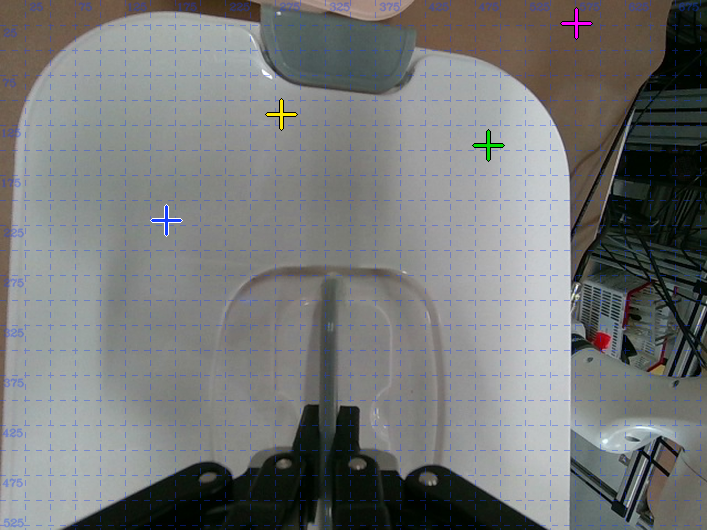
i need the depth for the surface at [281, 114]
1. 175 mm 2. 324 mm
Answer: 1
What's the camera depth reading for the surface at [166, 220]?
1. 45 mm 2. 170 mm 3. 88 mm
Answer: 2
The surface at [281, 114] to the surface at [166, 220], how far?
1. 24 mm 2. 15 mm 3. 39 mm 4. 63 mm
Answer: 4
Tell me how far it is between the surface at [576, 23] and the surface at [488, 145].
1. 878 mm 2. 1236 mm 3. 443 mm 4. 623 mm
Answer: 3
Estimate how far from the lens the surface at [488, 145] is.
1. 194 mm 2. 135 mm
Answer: 1
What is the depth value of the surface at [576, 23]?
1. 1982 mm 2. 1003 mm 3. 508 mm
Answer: 3
